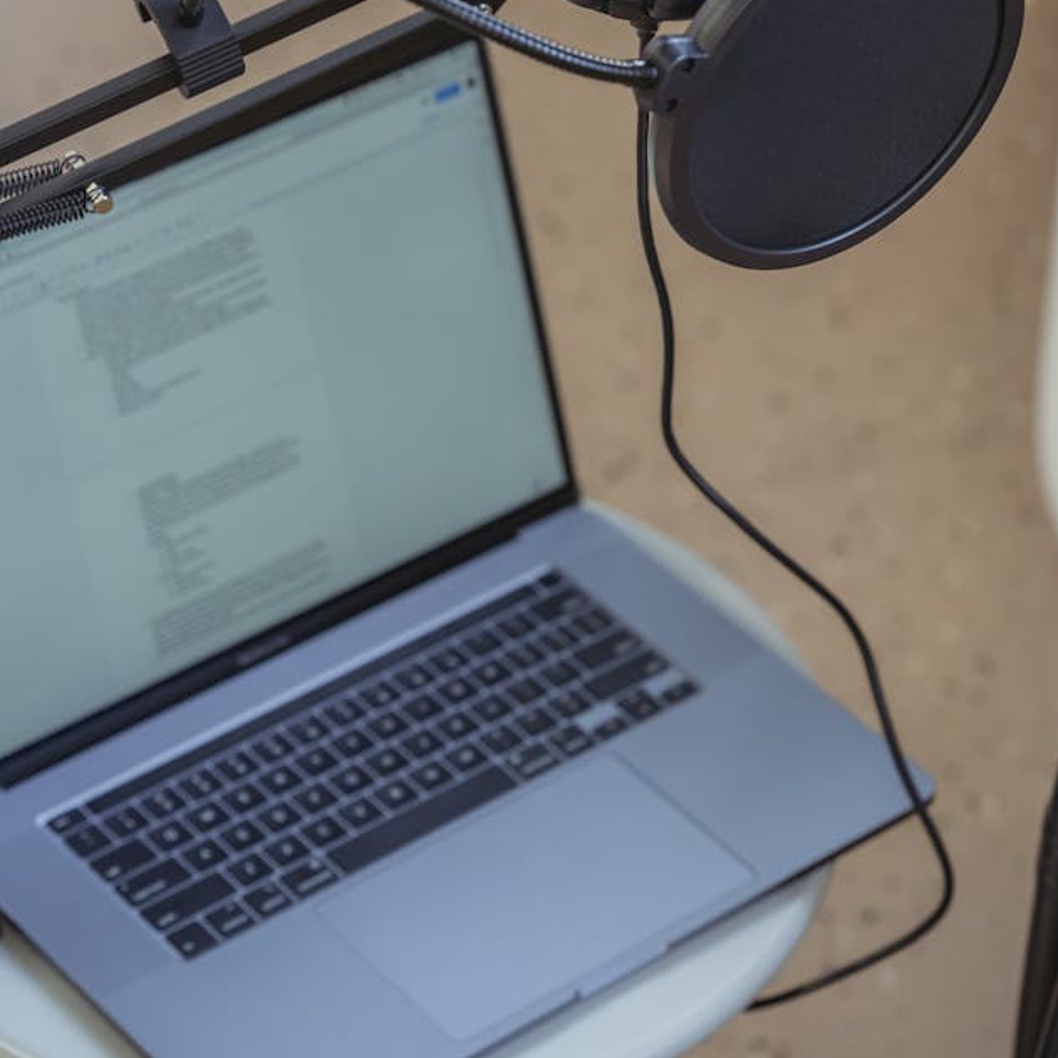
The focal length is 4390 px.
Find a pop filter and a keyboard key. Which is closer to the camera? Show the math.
Pop filter: at (832, 76), depth ~ 143.0 cm
Keyboard key: at (421, 820), depth ~ 187.6 cm
Comparison: 143.0 < 187.6
Answer: pop filter
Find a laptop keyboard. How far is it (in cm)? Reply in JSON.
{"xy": [369, 763], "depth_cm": 190.0}
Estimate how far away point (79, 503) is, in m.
1.850
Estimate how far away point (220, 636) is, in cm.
192.3
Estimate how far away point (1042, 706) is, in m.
2.649
